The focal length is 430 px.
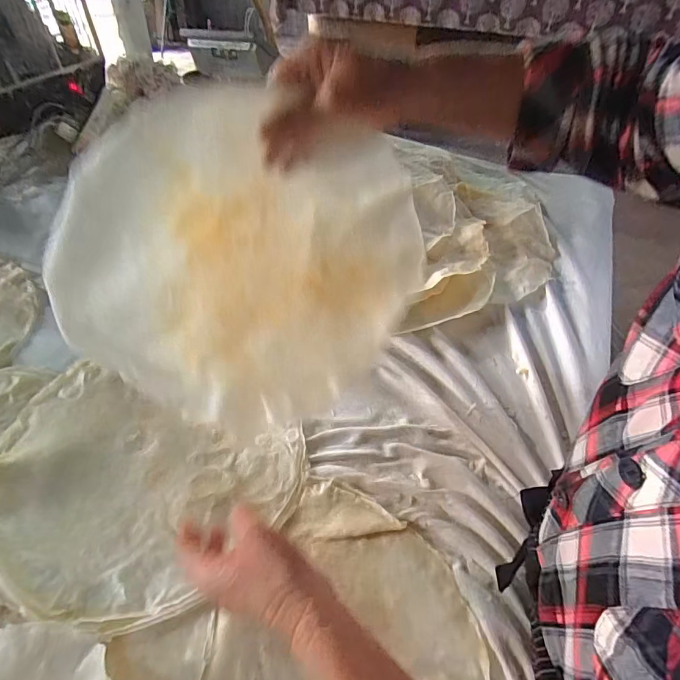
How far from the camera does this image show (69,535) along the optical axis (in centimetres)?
44.4

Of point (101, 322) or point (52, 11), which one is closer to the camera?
point (101, 322)

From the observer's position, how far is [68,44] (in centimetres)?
209.1

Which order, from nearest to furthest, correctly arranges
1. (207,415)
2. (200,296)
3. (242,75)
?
1. (200,296)
2. (207,415)
3. (242,75)

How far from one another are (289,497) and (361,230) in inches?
11.82

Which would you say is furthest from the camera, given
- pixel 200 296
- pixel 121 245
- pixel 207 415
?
pixel 207 415

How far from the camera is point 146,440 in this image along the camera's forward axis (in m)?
0.520

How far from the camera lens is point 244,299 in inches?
16.66

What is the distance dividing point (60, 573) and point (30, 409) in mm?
213

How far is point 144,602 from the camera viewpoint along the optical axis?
0.410 meters

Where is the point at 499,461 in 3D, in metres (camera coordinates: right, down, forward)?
(0.186, 0.141, 0.508)

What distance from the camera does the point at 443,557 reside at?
0.449m

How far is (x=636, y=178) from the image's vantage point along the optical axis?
35.7cm

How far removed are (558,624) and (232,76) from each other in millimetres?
1322

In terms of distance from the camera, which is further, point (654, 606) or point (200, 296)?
point (200, 296)

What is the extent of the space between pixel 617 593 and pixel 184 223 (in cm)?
36.0

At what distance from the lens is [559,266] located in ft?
2.472

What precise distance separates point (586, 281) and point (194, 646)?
0.741 meters

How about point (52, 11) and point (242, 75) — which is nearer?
point (242, 75)

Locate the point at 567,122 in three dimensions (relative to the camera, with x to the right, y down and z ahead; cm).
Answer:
(18.2, -17.4, 34.2)

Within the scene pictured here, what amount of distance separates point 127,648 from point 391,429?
0.336m

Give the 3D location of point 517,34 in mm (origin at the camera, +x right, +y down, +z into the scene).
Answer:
(860, -1479, 2056)

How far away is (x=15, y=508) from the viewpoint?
451 mm
